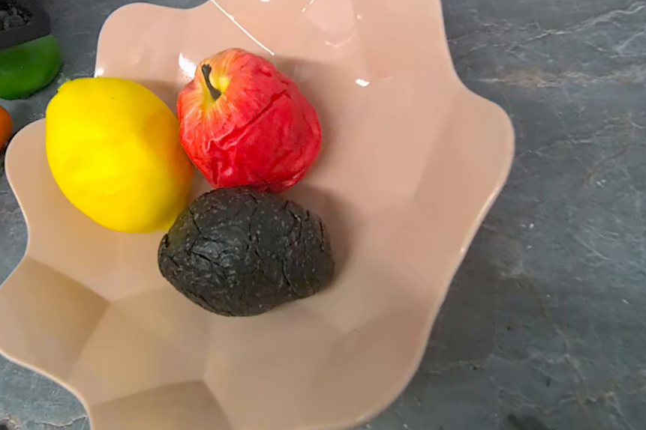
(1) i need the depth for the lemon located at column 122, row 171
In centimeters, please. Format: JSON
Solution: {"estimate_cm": 24.5}
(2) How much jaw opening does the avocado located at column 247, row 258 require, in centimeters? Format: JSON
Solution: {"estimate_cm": 7.5}
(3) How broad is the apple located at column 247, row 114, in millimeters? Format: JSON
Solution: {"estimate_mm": 62}
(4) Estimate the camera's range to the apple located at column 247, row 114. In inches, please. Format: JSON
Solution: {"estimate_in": 9.3}
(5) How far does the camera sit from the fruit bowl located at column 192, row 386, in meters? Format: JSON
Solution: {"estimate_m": 0.222}
